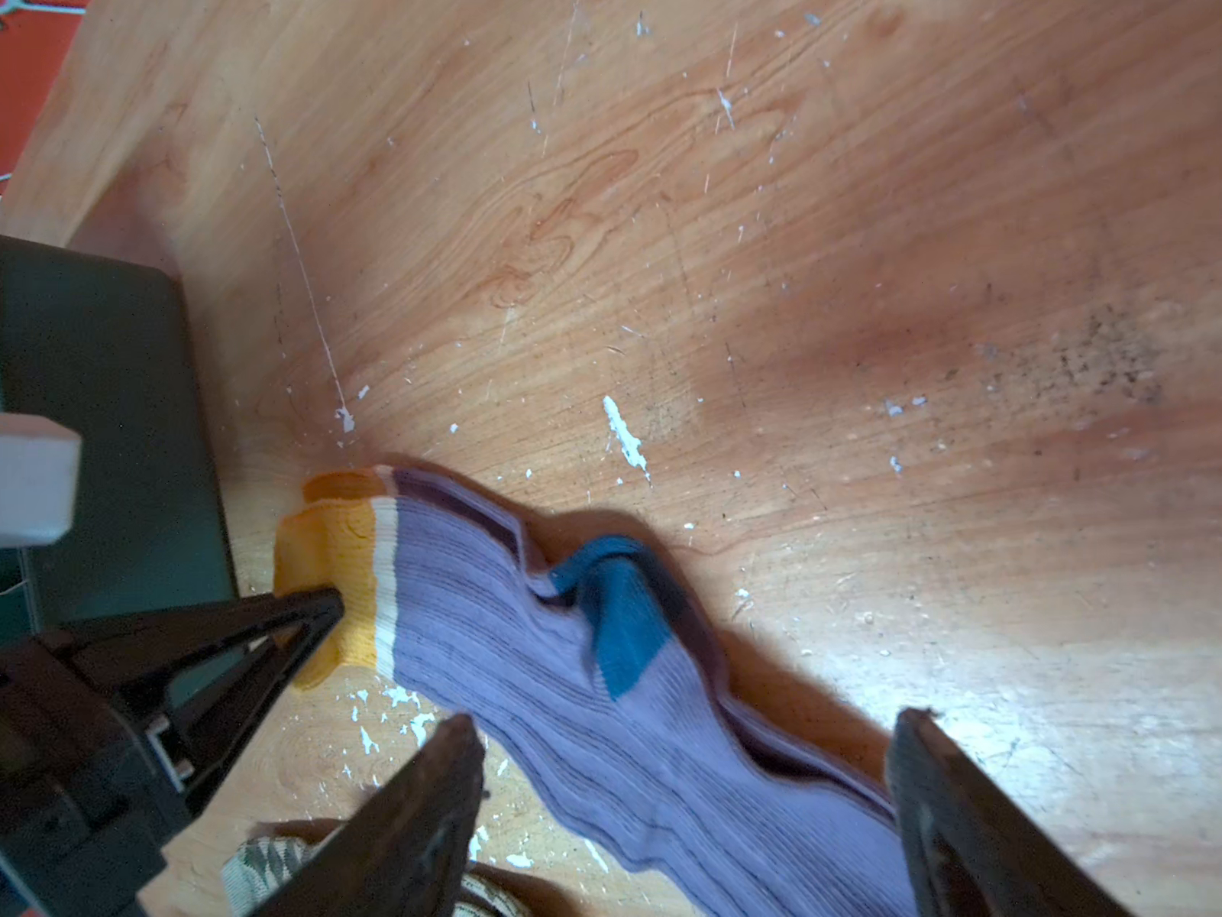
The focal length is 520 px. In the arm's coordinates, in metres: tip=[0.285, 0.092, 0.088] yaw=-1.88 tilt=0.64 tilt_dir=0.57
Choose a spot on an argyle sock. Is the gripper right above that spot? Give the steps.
Argyle sock: at (576, 676)
Where the gripper would land: (802, 602)
Error right in the picture ~ -0.079 m
Error up in the picture ~ -0.035 m
Picture right, in the arm's axes = (cos(yaw), sin(yaw)) = (cos(-1.88), sin(-1.88)) = (-0.304, -0.953)
Picture up, in the arm's axes = (-sin(yaw), cos(yaw)) = (0.953, -0.304)
Move = error right * picture right + error up * picture up = -0.079 * (-0.304, -0.953) + (-0.035) * (0.953, -0.304) = (-0.009, 0.086) m
Goal = tip + move = (0.285, 0.092) + (-0.009, 0.086) = (0.276, 0.178) m
Length of the move = sqrt((-0.009)**2 + 0.086**2) = 0.086 m
Lined up (within 0.02 m)? 0.086 >= 0.02, so no
